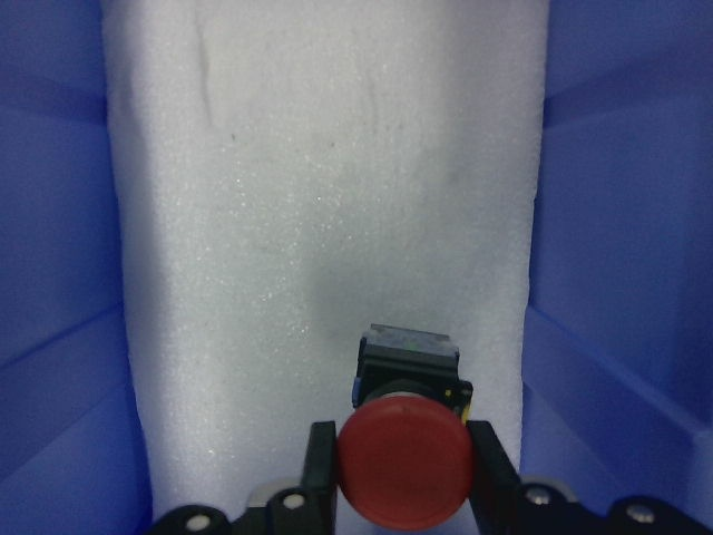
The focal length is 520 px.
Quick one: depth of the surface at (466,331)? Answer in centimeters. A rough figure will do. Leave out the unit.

22

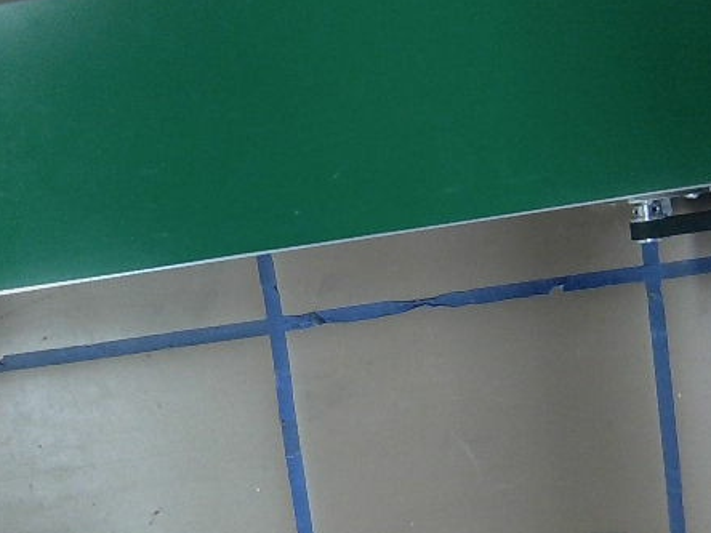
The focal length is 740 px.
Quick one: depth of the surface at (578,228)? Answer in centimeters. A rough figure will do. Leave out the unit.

48

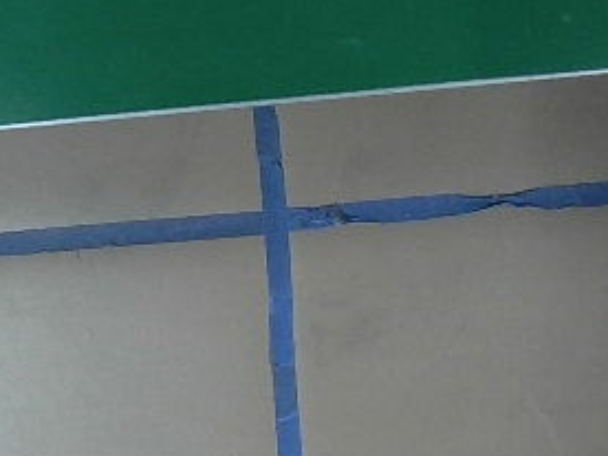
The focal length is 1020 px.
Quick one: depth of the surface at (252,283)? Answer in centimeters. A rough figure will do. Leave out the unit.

43

